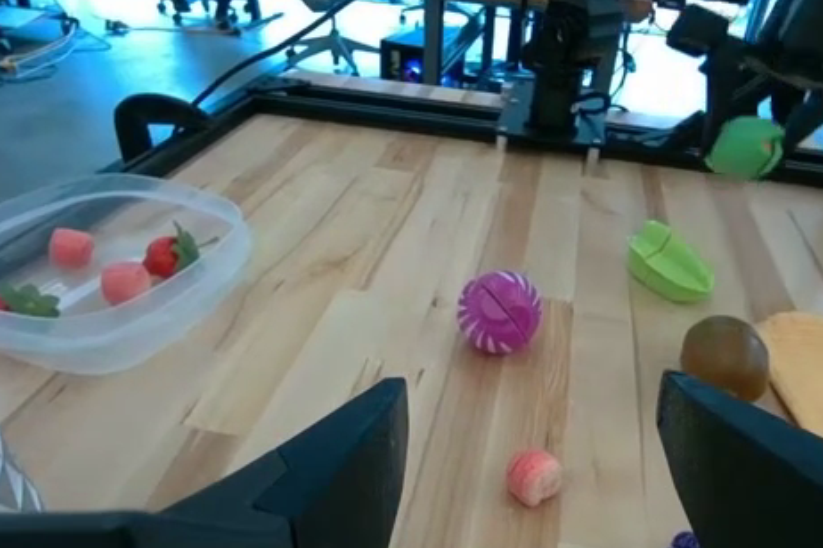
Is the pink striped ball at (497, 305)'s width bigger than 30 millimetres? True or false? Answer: True.
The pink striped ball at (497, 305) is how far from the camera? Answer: ~368 millimetres.
